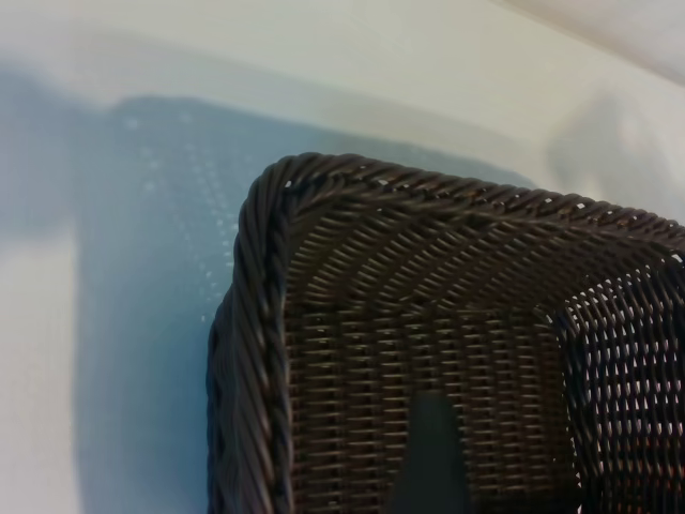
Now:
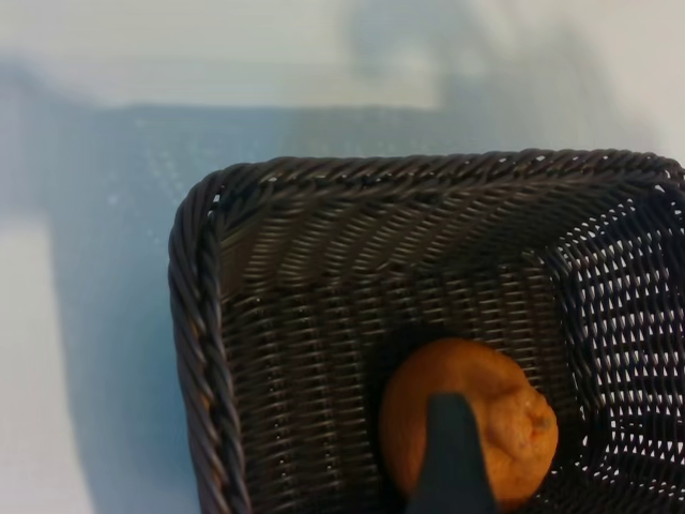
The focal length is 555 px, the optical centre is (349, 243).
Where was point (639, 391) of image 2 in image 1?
[640, 461]
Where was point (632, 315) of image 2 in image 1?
[637, 382]
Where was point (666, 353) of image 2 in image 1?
[670, 424]
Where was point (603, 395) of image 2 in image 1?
[601, 463]
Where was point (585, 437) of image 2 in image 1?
[580, 506]
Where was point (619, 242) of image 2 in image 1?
[630, 308]
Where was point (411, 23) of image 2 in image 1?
[447, 74]
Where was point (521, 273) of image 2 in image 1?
[532, 328]
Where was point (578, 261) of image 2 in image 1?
[587, 324]
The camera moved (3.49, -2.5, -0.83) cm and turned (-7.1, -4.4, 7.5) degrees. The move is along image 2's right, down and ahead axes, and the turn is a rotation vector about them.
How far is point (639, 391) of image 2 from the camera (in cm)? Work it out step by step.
In image 1: (640, 461)
Lens distortion: small
With the camera's turn undone = (640, 461) rotated by (7.1, 4.4, -7.5) degrees = (707, 351)
Disparity in x = 707 - 639 = 68 px
Pixels from centre = 707 - 349 = 358 px
Depth = (focal length * move right - pixels from centre * move ahead) / disparity = (555 * 3.49 - 358 * (-0.83)) / 68 = (1936.95 - (-297.14)) / 68 = 2234.09 / 68 = 32.9 cm
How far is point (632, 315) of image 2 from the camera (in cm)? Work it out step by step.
In image 1: (637, 382)
Lens distortion: small
With the camera's turn undone = (637, 382) rotated by (7.1, 4.4, -7.5) degrees = (699, 273)
Disparity in x = 699 - 632 = 67 px
Pixels from centre = 699 - 349 = 350 px
Depth = (focal length * move right - pixels from centre * move ahead) / disparity = (555 * 3.49 - 350 * (-0.83)) / 67 = (1936.95 - (-290.5)) / 67 = 2227.45 / 67 = 33.2 cm
